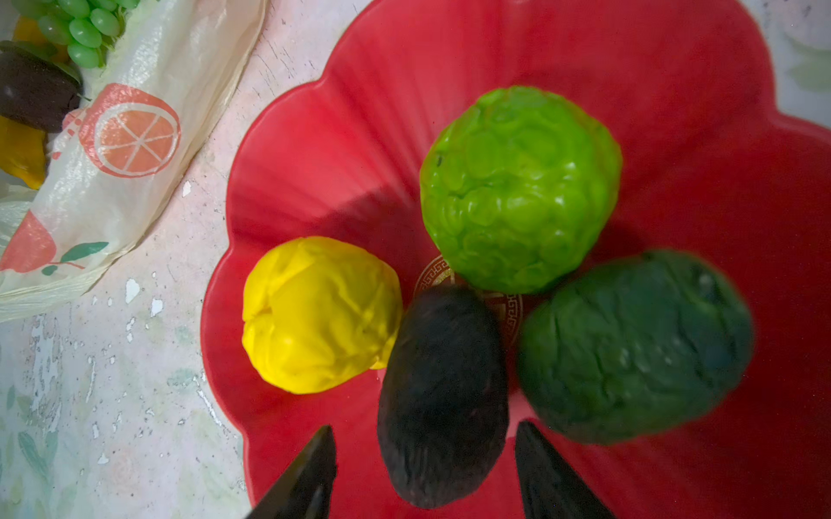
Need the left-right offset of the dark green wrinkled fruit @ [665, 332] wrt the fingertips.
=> From here, 0.066 metres right.
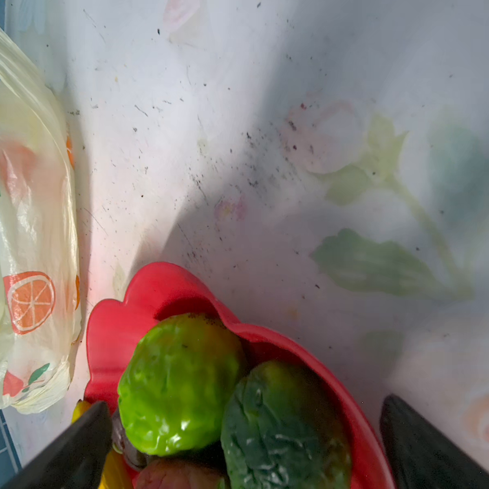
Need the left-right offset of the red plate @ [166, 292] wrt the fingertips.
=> From here, 0.043 metres left.
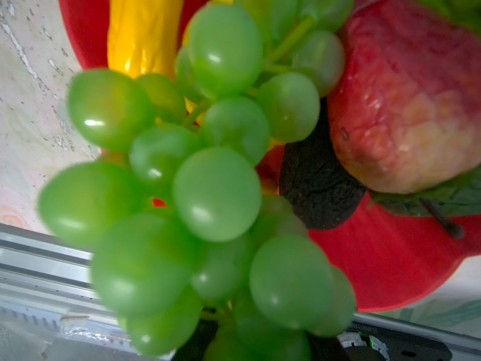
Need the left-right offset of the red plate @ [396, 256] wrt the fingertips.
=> From here, 0.098 metres right.
